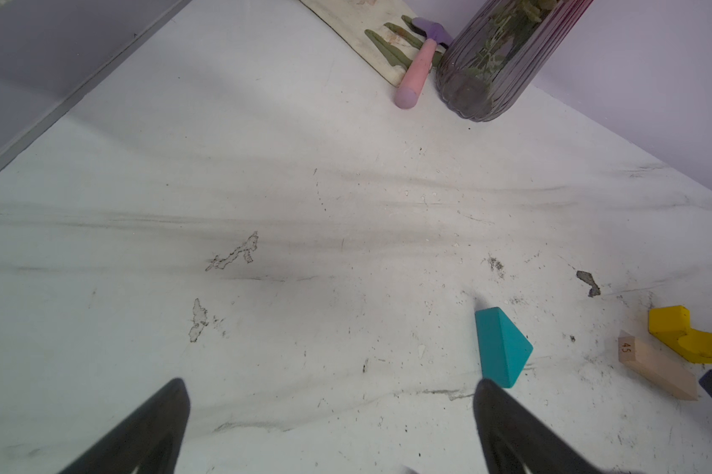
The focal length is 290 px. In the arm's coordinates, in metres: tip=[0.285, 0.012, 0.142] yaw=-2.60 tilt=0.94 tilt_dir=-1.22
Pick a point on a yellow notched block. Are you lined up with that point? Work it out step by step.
Yellow notched block: at (669, 325)
Going straight down, the gripper lands at: (287, 390)
Gap right in the image ≈ 0.397 m
Gap up in the image ≈ 0.052 m
Image right, in the arm's axes = (cos(yaw), sin(yaw)) = (cos(-2.60), sin(-2.60)) = (-0.857, -0.516)
Image up, in the arm's axes = (-sin(yaw), cos(yaw)) = (0.516, -0.857)
Move = gap right × image right + gap up × image up = 0.397 × (-0.857, -0.516) + 0.052 × (0.516, -0.857) = (-0.313, -0.249) m
Target = tip + move = (0.285, 0.012) + (-0.313, -0.249) = (-0.028, -0.237) m
Length of the move = √((-0.313)² + (-0.249)²) = 0.400 m
Lined up (within 0.02 m)? 0.400 ≥ 0.02, so no
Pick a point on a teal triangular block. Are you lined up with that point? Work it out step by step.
Teal triangular block: at (506, 349)
Going straight down, the gripper lands at: (287, 390)
Gap right in the image ≈ 0.169 m
Gap up in the image ≈ 0.025 m
Image right, in the arm's axes = (cos(yaw), sin(yaw)) = (cos(-2.60), sin(-2.60)) = (-0.857, -0.516)
Image up, in the arm's axes = (-sin(yaw), cos(yaw)) = (0.516, -0.857)
Move = gap right × image right + gap up × image up = 0.169 × (-0.857, -0.516) + 0.025 × (0.516, -0.857) = (-0.132, -0.109) m
Target = tip + move = (0.285, 0.012) + (-0.132, -0.109) = (0.153, -0.097) m
Length of the move = √((-0.132)² + (-0.109)²) = 0.171 m
Lined up (within 0.02 m)? 0.171 ≥ 0.02, so no
